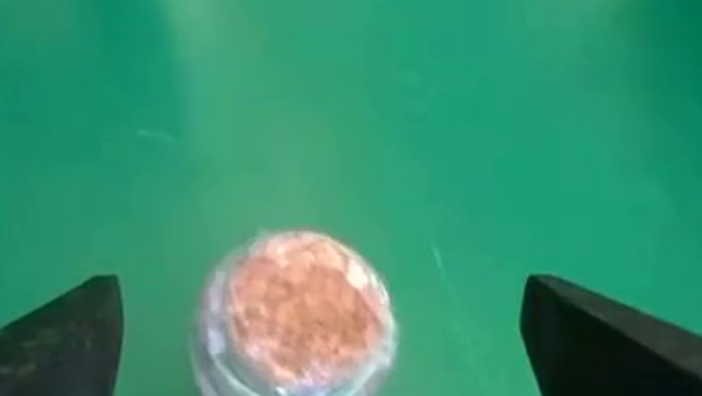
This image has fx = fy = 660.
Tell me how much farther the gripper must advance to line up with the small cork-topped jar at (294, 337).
about 1.4 cm

